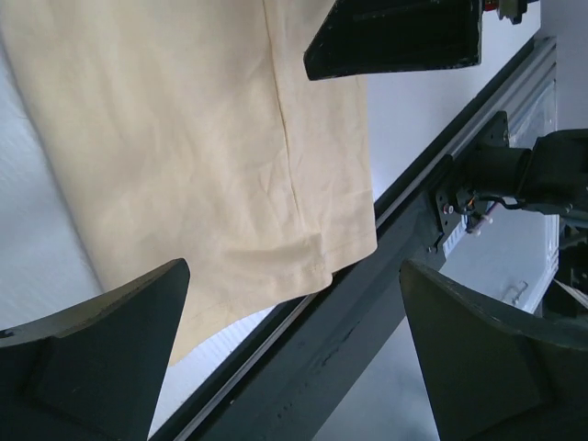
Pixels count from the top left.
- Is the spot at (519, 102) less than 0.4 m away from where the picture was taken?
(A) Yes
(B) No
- B
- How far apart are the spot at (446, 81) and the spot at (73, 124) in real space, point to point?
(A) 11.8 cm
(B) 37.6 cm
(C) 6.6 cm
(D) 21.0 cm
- B
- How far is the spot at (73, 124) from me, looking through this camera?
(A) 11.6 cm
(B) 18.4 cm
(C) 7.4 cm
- B
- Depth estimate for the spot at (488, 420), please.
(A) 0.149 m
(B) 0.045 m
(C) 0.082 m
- C
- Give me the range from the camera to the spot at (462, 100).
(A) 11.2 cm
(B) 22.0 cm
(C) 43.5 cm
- C
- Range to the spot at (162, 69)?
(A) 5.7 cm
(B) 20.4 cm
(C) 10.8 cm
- B
